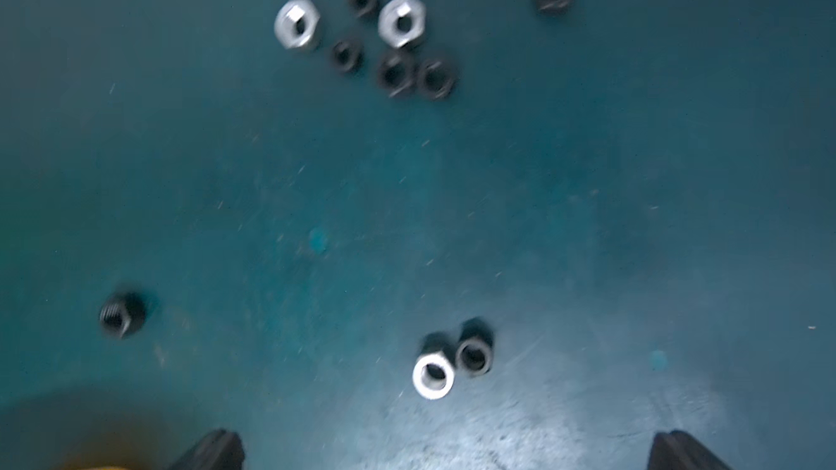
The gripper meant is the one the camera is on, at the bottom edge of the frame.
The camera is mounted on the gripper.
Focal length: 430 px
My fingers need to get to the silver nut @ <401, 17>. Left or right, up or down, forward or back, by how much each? Left 0.019 meters / up 0.075 meters / forward 0.212 meters.
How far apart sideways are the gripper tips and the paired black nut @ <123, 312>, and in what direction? Left 0.210 meters.
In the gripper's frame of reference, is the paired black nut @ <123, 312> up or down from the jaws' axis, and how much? Down 0.094 meters.
